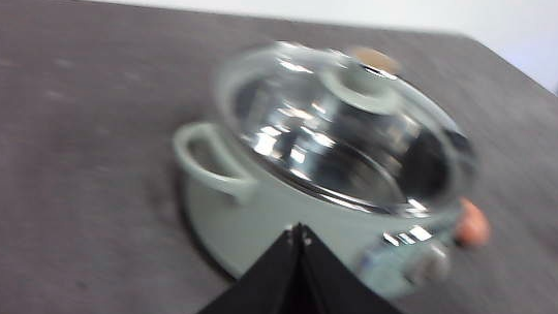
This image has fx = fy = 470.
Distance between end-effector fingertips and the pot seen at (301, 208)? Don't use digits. Nineteen centimetres
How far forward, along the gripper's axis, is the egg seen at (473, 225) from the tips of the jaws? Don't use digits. Thirty-four centimetres
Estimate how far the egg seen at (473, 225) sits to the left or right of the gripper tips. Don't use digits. Right nineteen centimetres
